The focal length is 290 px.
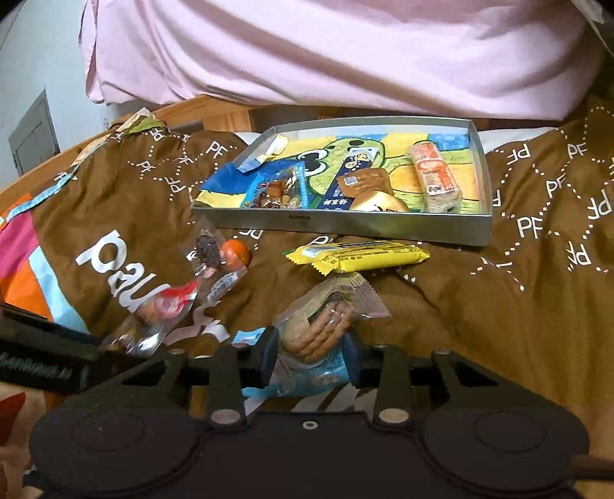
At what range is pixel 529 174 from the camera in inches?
9.46

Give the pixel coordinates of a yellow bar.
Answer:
(356,256)

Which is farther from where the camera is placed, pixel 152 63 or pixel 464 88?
pixel 152 63

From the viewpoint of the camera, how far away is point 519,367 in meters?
0.118

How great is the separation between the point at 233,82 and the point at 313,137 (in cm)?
19.6

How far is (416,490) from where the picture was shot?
0.035 metres

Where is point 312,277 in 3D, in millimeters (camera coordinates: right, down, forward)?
(1, 11, 254)

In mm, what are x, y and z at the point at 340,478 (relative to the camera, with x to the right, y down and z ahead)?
(5, 37, 40)

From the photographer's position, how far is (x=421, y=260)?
0.755ft

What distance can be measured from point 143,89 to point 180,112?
0.147 metres

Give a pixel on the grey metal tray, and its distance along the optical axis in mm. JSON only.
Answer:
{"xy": [345, 225], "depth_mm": 274}

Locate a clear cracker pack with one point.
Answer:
(322, 326)

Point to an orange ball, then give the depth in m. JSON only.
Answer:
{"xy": [237, 254], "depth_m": 0.274}

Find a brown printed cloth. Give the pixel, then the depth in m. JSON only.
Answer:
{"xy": [499, 326], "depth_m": 0.148}

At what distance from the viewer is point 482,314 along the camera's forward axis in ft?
0.534

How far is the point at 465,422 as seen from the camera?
4.9 centimetres

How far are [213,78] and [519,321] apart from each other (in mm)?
613

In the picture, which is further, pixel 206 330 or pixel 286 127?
pixel 286 127

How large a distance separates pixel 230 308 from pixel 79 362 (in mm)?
154

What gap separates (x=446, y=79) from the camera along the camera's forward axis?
34.1 cm

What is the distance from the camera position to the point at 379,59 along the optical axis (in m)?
0.354

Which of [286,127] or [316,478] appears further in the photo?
[286,127]
